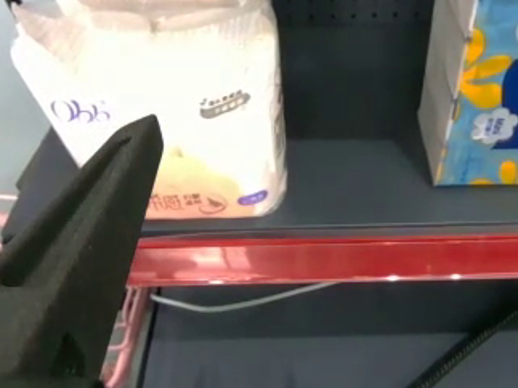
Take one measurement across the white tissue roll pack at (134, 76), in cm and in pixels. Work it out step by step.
Real size ~ 15.9 cm
Endpoints: (25, 80), (280, 73)
Size in the image = sqrt((280 - 25)**2 + (80 - 73)**2) = 255 px
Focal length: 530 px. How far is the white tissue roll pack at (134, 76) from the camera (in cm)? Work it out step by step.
Depth = focal length * real size / size in the image = 530 * 15.9 / 255 = 33.0 cm
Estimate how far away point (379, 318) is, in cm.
79.8
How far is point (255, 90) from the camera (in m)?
0.338
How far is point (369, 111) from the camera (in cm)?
51.0
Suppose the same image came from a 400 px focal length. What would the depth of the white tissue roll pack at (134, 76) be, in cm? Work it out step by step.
Depth = focal length * real size / size in the image = 400 * 15.9 / 255 = 24.9 cm
